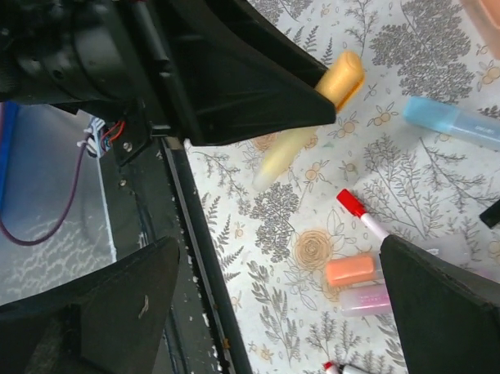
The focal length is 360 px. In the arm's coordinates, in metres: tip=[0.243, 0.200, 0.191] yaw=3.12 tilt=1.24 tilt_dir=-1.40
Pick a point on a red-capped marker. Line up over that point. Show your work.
Red-capped marker: pixel (346, 199)
Going straight down, the gripper lands at: (389, 278)
Error right in the picture ≈ -0.029 m
Error up in the picture ≈ 0.072 m
Picture right, in the arm's axes = (cos(yaw), sin(yaw)) = (cos(3.12), sin(3.12)) = (-1.000, 0.022)
Picture up, in the arm's axes = (-sin(yaw), cos(yaw)) = (-0.022, -1.000)
Move = error right × picture right + error up × picture up = -0.029 × (-1.000, 0.022) + 0.072 × (-0.022, -1.000) = (0.027, -0.073) m
Target = tip + move = (0.243, 0.200) + (0.027, -0.073) = (0.270, 0.127) m
Length of the move = √(0.027² + (-0.073)²) = 0.078 m
Lined up already (within 0.02 m)? 0.078 ≥ 0.02, so no
